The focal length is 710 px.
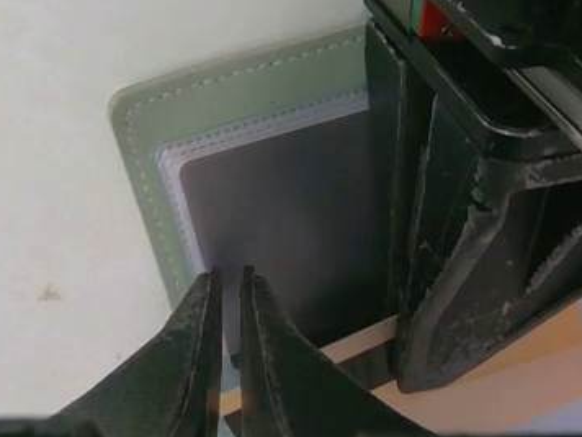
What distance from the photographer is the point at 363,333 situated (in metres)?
0.159

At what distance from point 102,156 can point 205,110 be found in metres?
0.024

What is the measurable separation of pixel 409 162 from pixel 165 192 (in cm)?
5.3

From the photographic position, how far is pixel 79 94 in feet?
0.468

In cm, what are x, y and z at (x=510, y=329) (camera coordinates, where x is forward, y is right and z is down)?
(15.2, 4.6, 2.3)

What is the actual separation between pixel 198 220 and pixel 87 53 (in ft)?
0.138

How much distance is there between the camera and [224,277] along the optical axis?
0.159 meters

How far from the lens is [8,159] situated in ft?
0.471

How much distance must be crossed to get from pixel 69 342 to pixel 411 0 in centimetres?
10.7

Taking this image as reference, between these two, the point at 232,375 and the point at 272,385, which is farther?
the point at 232,375

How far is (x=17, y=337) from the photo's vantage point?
6.23 inches

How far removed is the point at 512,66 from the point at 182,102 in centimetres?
7.5

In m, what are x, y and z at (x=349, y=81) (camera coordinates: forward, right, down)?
(0.153, 0.012, -0.030)

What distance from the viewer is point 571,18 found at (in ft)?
0.304

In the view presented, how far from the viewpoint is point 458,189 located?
111 mm

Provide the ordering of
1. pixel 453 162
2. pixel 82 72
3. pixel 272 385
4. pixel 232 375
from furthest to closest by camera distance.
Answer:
pixel 232 375, pixel 82 72, pixel 453 162, pixel 272 385

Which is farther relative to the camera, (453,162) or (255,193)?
(255,193)

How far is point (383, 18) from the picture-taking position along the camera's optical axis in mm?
130

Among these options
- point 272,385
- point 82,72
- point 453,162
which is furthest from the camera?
point 82,72

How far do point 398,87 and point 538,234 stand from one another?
0.037m

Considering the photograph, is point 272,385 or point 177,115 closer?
point 272,385

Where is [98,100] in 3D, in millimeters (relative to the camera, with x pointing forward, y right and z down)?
(144, -40, -25)

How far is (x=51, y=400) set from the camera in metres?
0.166
